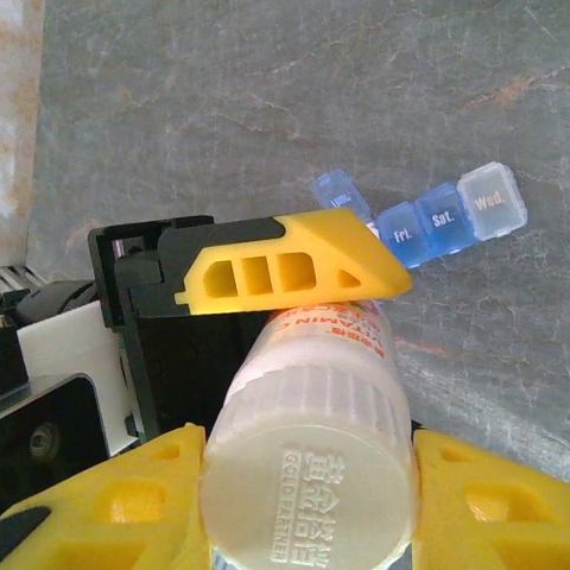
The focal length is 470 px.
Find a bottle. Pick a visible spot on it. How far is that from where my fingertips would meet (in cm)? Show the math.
Where the fingertips would meet: at (319, 455), depth ≈ 9.3 cm
Bottle: at (310, 474), depth ≈ 7.7 cm
Ahead = object depth - fingertip depth = 7.7 - 9.3 = -1.6 cm
Right of the fingertips ≈ -0.1 cm
Down from the fingertips ≈ -0.3 cm
Straight-line distance = sqrt(ahead^2 + right^2 + down^2) = sqrt((-1.6)^2 + (-0.1)^2 + (-0.3)^2) = 1.6 cm
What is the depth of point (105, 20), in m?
0.473
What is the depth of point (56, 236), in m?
0.590
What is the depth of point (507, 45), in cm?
26.8
